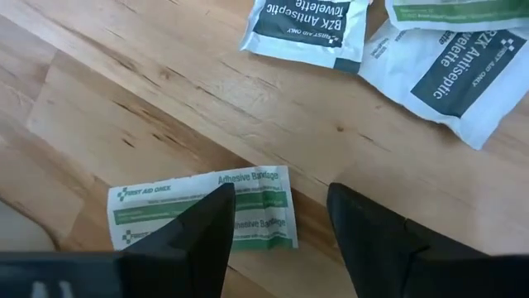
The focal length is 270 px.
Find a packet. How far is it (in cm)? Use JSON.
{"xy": [309, 31], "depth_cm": 9.7}
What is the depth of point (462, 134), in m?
0.089
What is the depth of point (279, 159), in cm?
10.7
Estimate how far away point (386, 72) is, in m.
0.094
